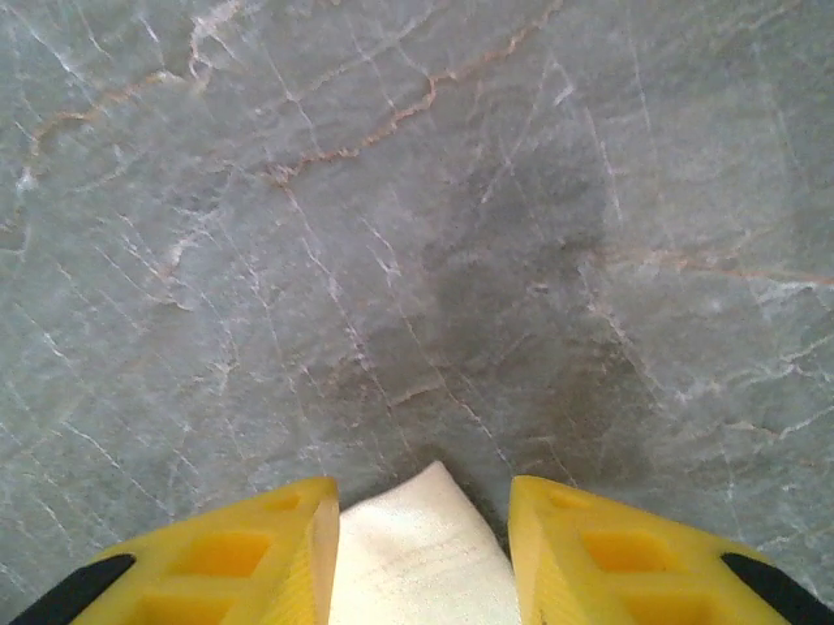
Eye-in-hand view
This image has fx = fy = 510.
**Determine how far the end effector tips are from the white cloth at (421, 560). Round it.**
2 centimetres

